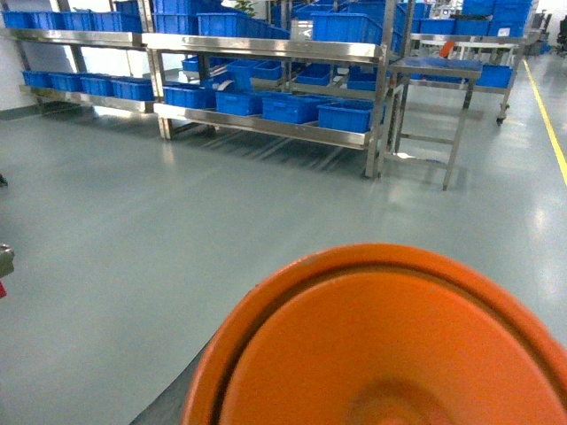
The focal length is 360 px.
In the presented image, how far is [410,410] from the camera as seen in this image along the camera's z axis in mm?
140

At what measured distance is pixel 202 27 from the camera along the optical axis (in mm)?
2535

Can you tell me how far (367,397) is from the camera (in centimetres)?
14.4

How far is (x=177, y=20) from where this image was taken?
2618 millimetres

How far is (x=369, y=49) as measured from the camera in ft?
6.858

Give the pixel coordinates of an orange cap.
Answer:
(390, 344)

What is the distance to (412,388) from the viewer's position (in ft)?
0.465

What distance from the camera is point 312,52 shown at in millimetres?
2238
